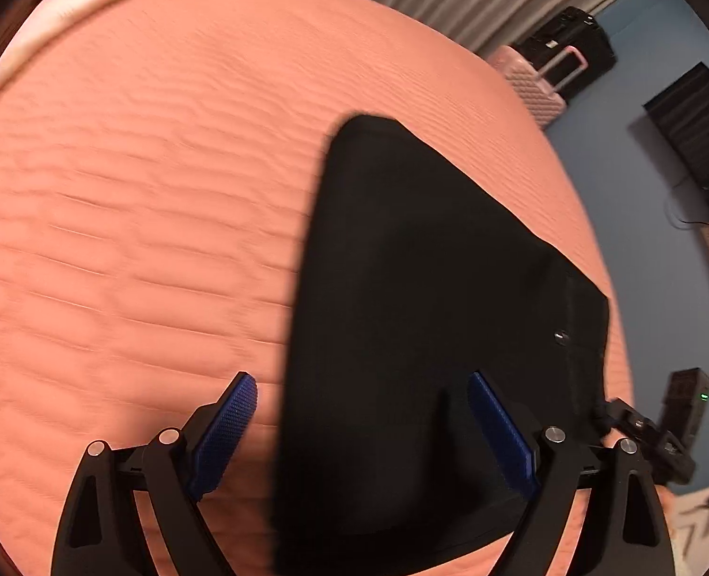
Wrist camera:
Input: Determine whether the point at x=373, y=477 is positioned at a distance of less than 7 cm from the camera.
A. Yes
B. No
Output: B.
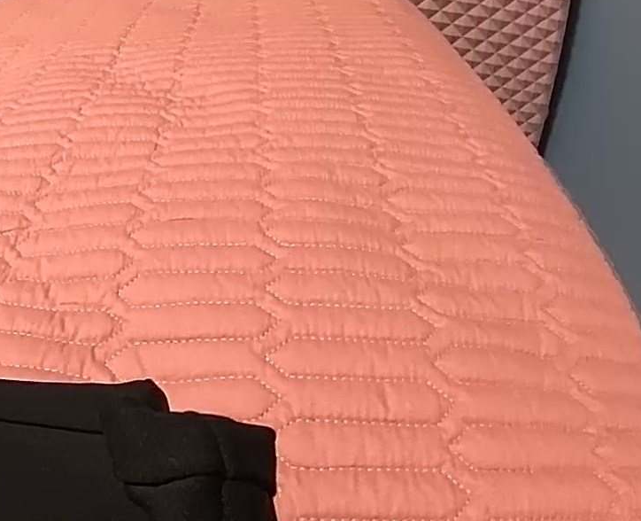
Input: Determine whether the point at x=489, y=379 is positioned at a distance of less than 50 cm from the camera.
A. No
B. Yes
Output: B.
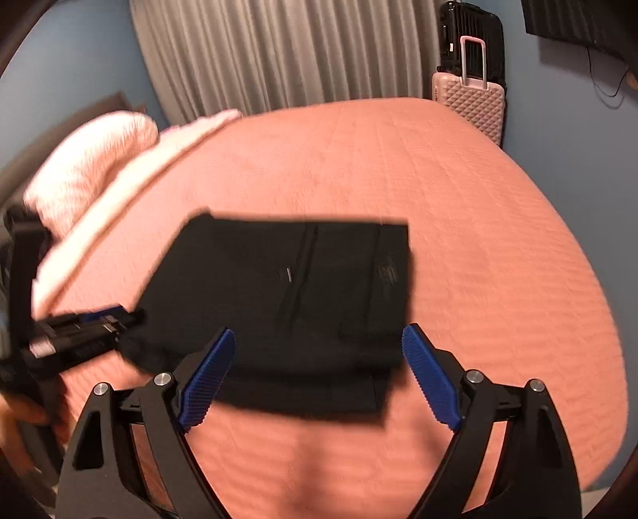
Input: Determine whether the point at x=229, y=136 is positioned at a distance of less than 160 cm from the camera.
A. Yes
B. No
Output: A.
